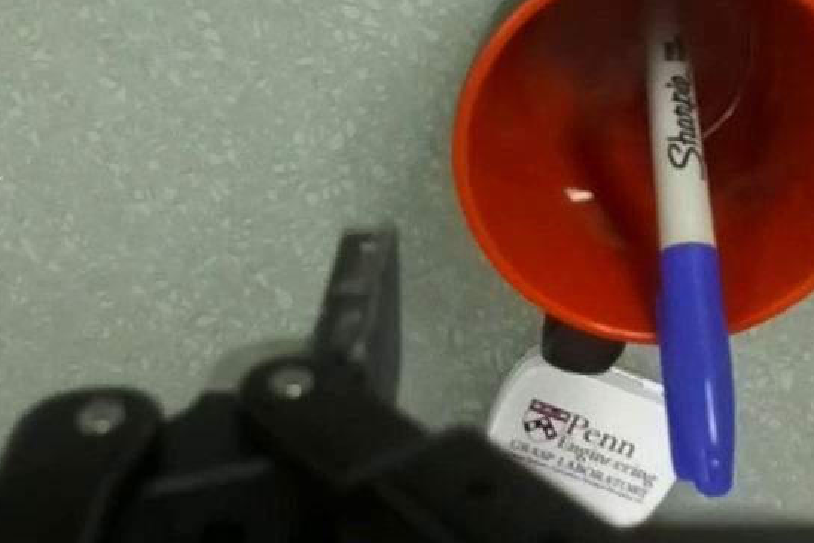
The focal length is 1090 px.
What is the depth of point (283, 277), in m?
0.340
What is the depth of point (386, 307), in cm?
14.4
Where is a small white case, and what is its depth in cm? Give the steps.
Location: (578, 441)
Endpoints: (512, 370), (674, 481)
Size in pixels = sqrt((674 - 512)^2 + (481 - 370)^2) = 196 px
Actual size: about 6.3 cm
Depth = focal length * actual size / size in pixels = 1090 * 6.3 / 196 = 35.0 cm
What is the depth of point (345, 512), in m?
0.096
